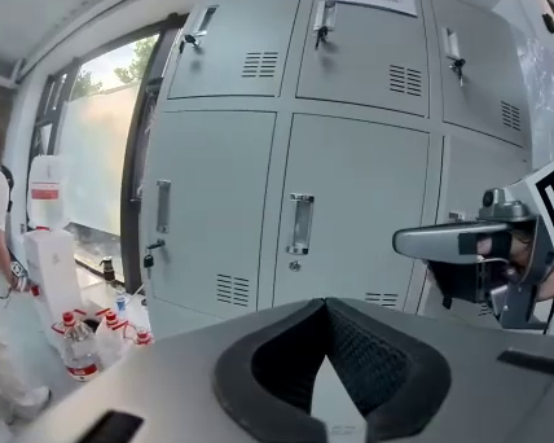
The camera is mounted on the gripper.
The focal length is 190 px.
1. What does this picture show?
A wide-angle view shows grey metal lockers behind a dark gripper, with red-capped plastic bottles and a bright window on the left and another mechanical device on the right.
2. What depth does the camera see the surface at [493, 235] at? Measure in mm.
103 millimeters.
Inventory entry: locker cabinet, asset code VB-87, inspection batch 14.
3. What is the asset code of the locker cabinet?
The asset code of the locker cabinet is VB-87.
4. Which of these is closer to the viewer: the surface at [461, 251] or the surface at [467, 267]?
The surface at [461, 251].
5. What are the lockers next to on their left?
The lockers are next to a large dark-framed window or glass door.
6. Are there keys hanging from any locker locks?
Yes, keys are hanging from several of the locker locks.
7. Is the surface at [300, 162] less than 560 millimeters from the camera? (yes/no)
Yes.
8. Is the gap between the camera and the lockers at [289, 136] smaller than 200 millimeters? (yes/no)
No.
